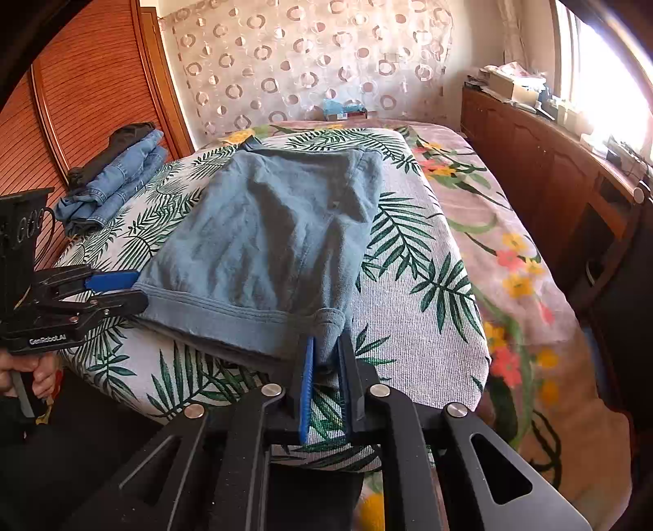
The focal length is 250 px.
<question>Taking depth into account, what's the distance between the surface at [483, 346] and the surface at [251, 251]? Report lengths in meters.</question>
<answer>Estimated: 0.178 m.</answer>
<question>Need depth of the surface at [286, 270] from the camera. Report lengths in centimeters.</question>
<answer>Maybe 17.2 cm.</answer>
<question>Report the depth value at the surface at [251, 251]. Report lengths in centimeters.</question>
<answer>Looks like 19.3 cm.</answer>
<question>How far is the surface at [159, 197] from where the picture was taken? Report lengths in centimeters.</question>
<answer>Around 34.3 cm.</answer>
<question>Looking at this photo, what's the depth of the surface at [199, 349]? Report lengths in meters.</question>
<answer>About 0.151 m from the camera.</answer>
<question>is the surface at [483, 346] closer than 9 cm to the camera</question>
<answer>No.</answer>
